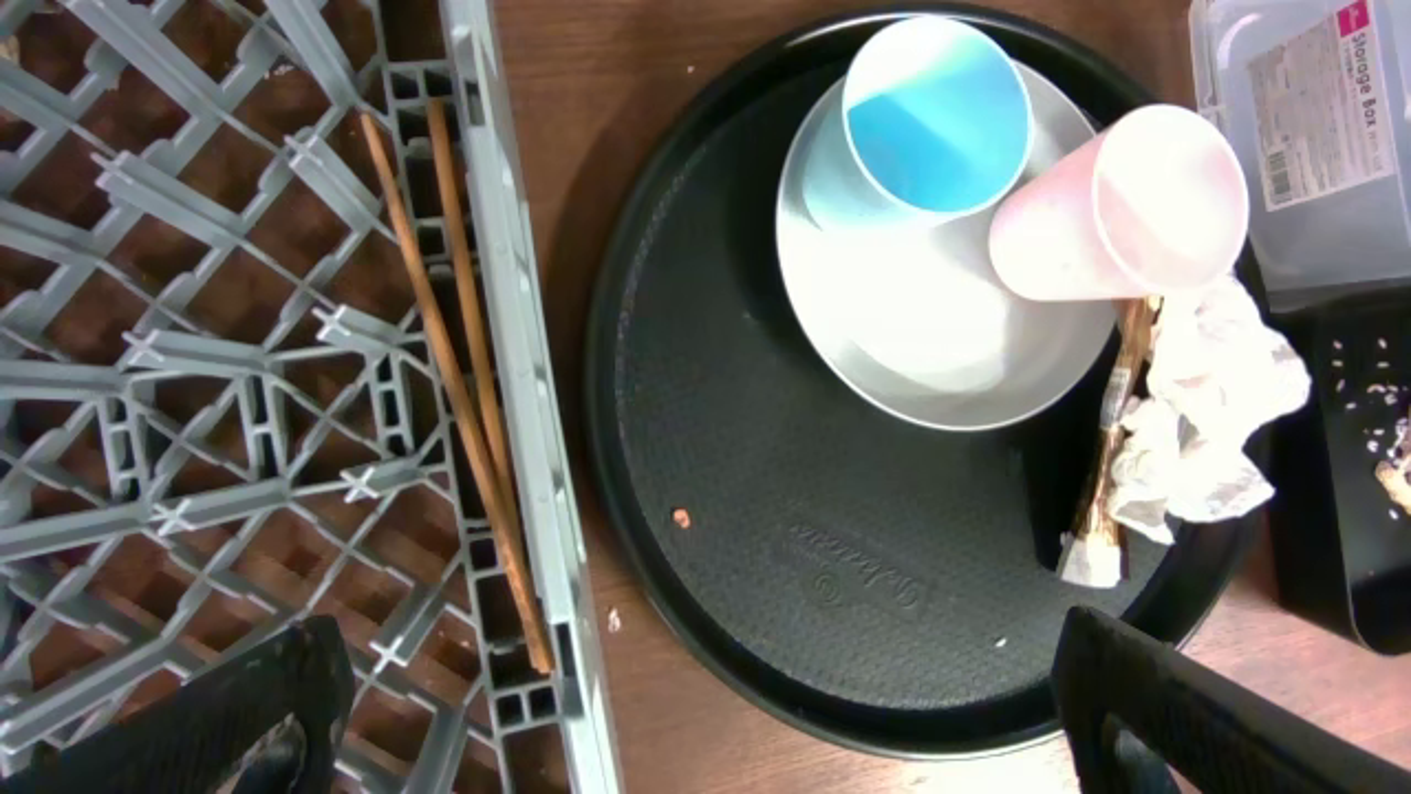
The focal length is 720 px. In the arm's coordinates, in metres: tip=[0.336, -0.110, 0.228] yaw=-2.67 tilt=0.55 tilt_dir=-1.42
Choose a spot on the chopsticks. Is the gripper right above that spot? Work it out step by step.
Chopsticks: pixel (461, 420)
Where the gripper would land: (608, 505)
Offset right in the picture ≈ -0.060 m
Offset up in the picture ≈ 0.036 m
Picture right, in the arm's axes = (cos(yaw), sin(yaw)) = (cos(-2.67), sin(-2.67)) = (-0.891, -0.454)
Picture up, in the arm's axes = (-sin(yaw), cos(yaw)) = (0.454, -0.891)
Move = offset right · picture right + offset up · picture up = -0.060 · (-0.891, -0.454) + 0.036 · (0.454, -0.891) = (0.070, -0.005) m
Target = tip + move = (0.336, -0.110) + (0.070, -0.005) = (0.406, -0.115) m
Distance to move = √(0.070² + (-0.005)²) = 0.070 m
Lined up (within 0.02 m)? 0.070 ≥ 0.02, so no
